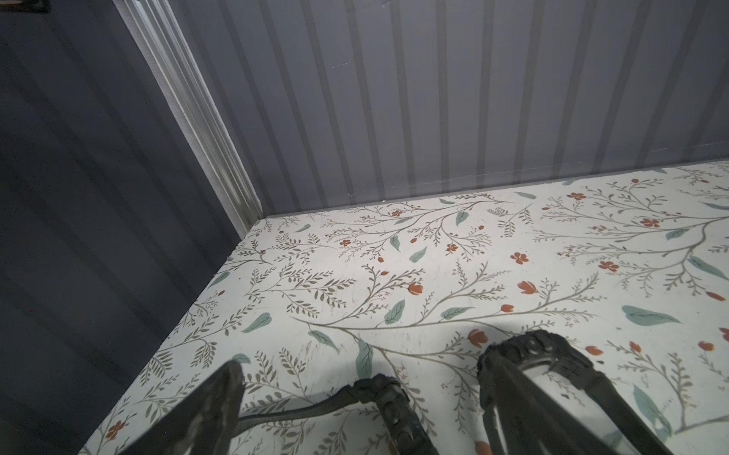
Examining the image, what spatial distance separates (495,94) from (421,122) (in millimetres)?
105

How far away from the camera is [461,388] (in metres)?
0.190

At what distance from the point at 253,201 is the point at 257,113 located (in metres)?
0.154

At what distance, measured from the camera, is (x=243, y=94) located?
40.3cm

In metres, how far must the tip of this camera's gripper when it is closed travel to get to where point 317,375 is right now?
0.149

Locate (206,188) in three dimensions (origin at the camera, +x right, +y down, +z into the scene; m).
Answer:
(-0.262, -0.061, 0.426)

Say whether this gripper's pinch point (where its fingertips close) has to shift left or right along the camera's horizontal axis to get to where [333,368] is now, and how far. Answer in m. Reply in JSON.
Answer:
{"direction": "left", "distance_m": 0.026}

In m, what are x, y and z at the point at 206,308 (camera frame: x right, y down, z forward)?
(-0.196, 0.094, 0.317)

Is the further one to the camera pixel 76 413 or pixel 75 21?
pixel 75 21

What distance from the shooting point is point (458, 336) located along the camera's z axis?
0.221 metres

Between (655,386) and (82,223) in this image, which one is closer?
(655,386)

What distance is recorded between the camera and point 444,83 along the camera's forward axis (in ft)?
1.185

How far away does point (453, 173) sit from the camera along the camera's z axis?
429mm

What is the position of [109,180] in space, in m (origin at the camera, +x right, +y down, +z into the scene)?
(-0.300, -0.052, 0.301)

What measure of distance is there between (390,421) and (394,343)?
9.1 cm

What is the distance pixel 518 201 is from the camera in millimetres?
351

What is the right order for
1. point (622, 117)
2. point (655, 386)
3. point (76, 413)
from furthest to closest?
point (622, 117) > point (76, 413) > point (655, 386)

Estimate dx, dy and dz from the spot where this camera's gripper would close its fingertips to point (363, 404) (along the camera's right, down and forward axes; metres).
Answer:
(0.000, 0.076, 0.100)

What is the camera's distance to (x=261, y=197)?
0.502 meters

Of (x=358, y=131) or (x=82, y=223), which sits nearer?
(x=82, y=223)

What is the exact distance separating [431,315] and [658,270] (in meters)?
0.208

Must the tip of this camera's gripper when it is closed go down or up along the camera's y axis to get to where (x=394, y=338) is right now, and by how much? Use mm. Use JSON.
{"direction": "down", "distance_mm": 45}

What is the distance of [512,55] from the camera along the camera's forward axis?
13.15 inches

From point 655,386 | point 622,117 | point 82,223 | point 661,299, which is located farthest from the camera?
point 622,117

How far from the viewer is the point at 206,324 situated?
0.970 ft

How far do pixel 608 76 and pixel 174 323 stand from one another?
0.656m

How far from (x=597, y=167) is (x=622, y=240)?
188mm
